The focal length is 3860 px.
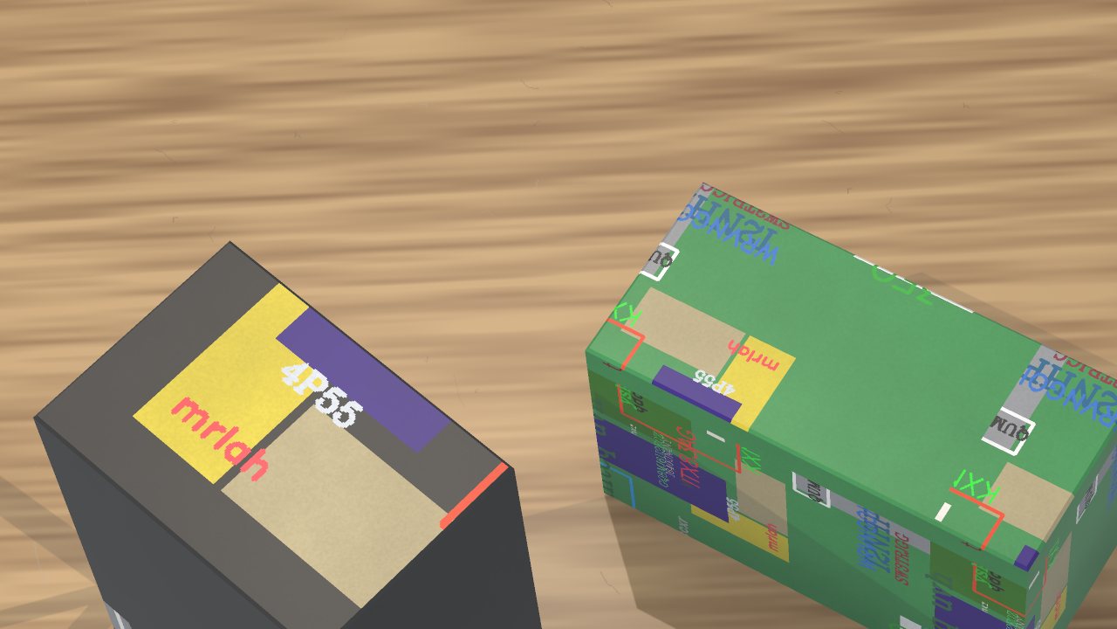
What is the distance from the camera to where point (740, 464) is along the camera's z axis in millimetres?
958

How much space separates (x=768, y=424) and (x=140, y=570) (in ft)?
0.528

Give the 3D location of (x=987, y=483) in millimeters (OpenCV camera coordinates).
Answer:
(103, 41, 928)

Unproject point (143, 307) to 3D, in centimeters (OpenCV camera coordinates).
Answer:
(-11.4, -0.2, 106.1)

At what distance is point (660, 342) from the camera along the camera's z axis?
956mm

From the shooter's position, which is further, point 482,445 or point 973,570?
point 973,570

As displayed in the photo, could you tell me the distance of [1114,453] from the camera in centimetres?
94.6

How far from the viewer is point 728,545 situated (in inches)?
39.43

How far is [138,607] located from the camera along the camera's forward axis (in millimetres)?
911

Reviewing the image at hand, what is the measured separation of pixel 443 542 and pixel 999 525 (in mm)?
156

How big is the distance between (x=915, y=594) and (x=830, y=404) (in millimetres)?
56

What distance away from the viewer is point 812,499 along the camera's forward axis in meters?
0.951

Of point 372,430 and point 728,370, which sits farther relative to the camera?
point 728,370

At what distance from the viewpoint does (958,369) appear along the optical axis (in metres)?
0.945

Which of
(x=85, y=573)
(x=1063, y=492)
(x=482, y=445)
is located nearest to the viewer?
(x=482, y=445)

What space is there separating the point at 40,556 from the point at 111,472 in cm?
18.2

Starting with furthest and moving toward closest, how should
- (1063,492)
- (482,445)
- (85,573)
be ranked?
(85,573), (1063,492), (482,445)

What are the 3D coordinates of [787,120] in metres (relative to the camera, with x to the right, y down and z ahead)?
(0.064, -0.054, 1.077)

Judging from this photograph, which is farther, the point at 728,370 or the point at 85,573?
the point at 85,573

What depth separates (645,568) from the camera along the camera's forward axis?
1.008 meters

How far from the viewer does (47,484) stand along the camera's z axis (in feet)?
3.393

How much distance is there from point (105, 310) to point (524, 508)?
0.133 metres

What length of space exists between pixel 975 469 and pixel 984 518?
0.044 feet
